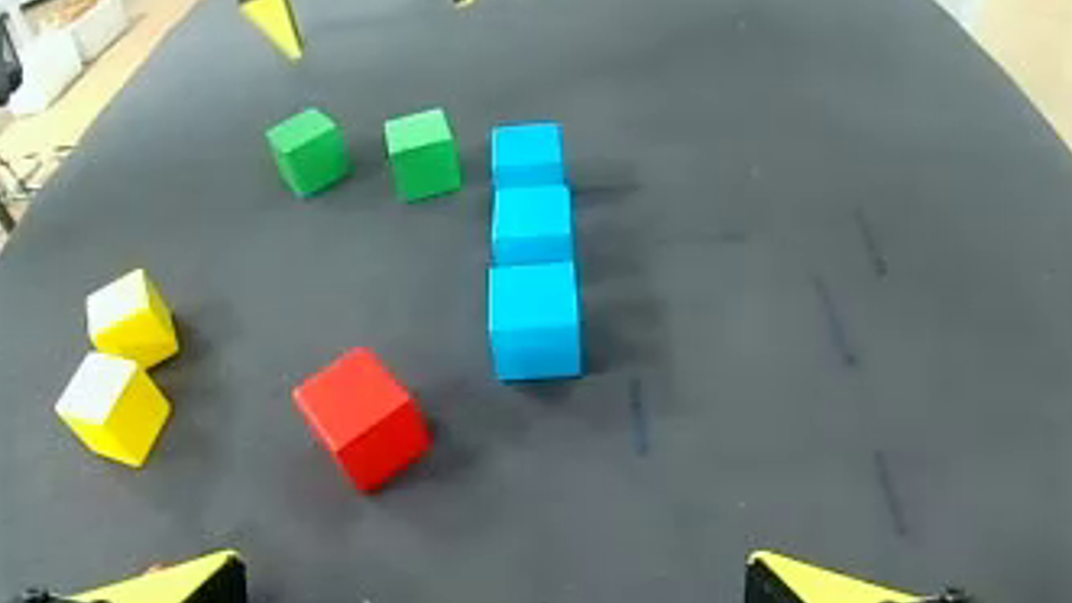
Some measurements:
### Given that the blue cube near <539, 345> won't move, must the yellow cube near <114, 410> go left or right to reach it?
right

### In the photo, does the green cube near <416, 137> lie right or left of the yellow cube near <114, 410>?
right

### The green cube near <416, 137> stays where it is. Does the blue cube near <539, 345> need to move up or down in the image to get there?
up

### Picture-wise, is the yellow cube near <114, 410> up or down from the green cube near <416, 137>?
down

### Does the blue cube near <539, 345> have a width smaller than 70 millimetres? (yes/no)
yes

